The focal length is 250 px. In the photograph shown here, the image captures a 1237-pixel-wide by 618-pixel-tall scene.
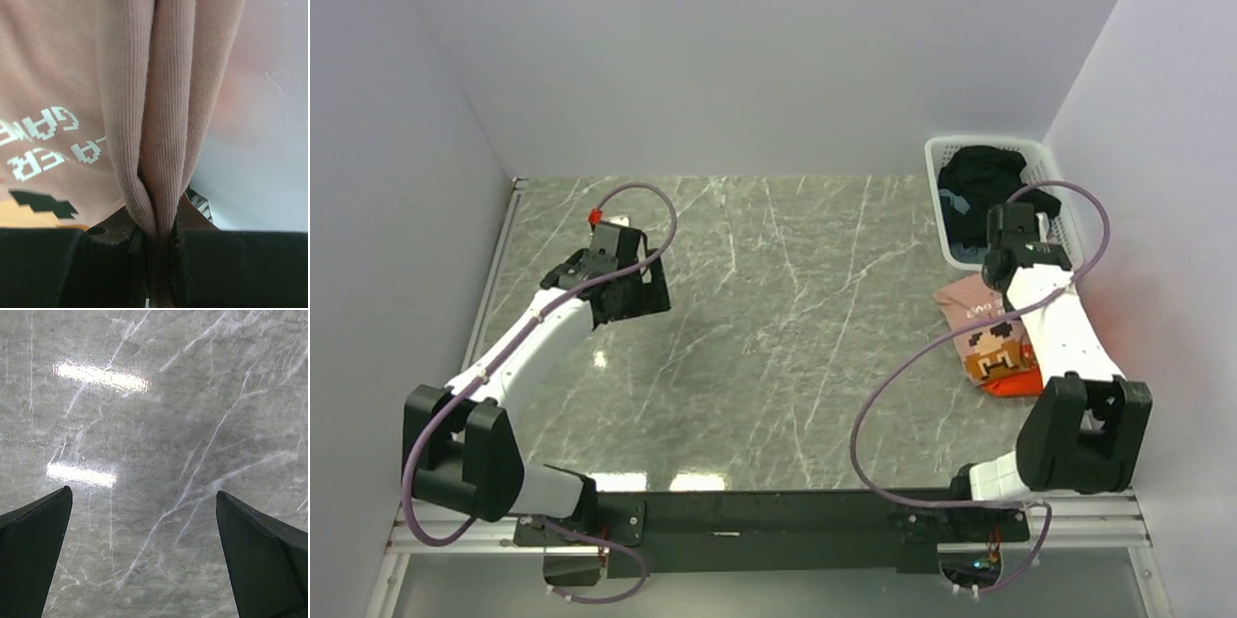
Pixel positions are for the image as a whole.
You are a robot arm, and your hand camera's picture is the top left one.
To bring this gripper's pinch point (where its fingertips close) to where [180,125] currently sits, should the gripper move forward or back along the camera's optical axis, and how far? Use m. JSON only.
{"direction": "back", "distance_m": 0.073}

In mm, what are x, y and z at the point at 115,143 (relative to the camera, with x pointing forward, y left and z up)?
(77, 11, 3)

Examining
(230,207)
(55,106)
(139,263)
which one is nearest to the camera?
(139,263)

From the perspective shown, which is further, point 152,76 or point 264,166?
point 264,166

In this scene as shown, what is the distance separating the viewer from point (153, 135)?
7.7cm

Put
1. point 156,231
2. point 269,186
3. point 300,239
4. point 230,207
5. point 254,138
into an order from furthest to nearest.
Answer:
point 230,207 > point 269,186 > point 254,138 > point 156,231 > point 300,239

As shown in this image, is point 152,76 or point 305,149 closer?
point 152,76

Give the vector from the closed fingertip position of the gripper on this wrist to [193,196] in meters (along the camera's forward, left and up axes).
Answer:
(0.307, -0.066, -0.060)

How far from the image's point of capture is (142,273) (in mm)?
70

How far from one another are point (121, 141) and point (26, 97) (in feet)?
0.463

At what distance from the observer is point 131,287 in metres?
0.063

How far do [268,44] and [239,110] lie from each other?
3.05 inches

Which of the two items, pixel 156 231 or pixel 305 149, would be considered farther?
pixel 305 149

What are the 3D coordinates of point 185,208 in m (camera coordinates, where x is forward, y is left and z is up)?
(0.097, -0.012, -0.021)

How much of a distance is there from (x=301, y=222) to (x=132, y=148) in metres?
0.284

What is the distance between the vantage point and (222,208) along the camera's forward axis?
0.416 meters

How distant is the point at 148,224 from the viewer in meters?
0.082

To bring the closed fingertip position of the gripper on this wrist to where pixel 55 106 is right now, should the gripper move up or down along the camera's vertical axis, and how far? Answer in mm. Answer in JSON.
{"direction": "up", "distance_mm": 52}

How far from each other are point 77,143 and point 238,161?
206mm

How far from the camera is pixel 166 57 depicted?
6.7cm

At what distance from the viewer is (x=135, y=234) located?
0.072 m

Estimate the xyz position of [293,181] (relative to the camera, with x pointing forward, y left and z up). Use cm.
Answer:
(25.8, -14.8, -3.0)

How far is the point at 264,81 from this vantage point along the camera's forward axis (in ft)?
0.724

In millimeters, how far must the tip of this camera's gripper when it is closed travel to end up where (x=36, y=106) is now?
111

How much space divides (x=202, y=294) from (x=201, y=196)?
43.5 centimetres

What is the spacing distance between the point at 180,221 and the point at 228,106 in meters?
0.217

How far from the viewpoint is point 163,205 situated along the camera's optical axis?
0.085m
